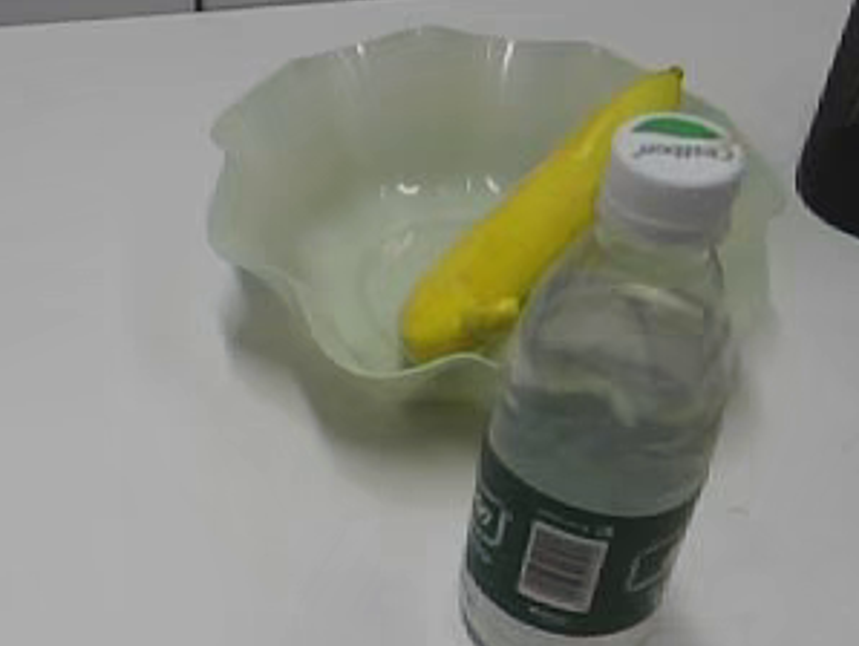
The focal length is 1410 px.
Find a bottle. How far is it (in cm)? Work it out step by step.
Pixel: (624, 361)
Endpoints: (508, 366), (716, 425)
Size in the image = √((716 − 508)² + (425 − 366)²) = 216 px
True size ≈ 5.3 cm
Depth = focal length × true size ÷ size in the image = 1410 × 5.3 ÷ 216 = 34.6 cm
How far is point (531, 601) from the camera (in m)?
0.397
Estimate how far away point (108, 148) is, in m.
0.610
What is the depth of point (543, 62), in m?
0.578
